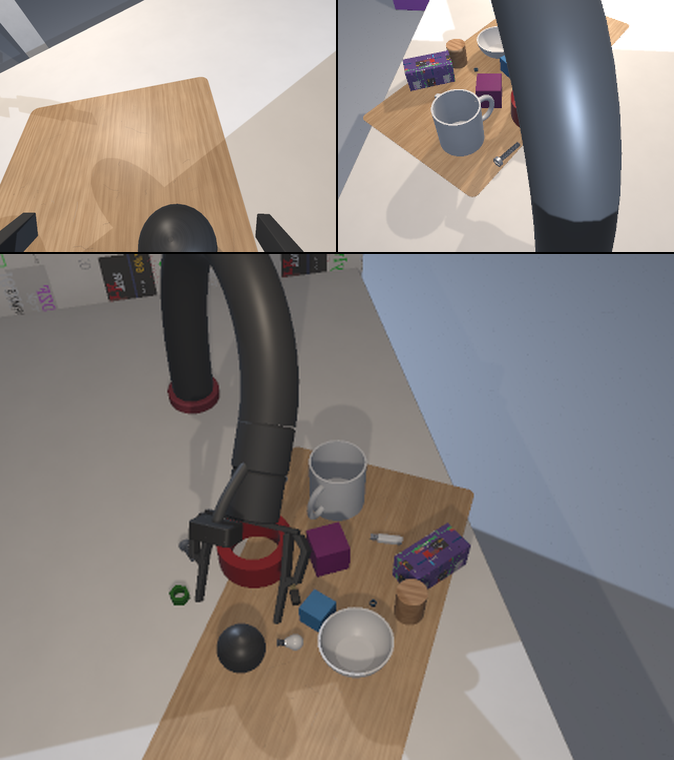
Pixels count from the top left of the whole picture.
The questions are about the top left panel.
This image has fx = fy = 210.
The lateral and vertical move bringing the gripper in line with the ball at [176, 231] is 2 cm to the right and 4 cm down.
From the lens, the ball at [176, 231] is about 15 cm away.
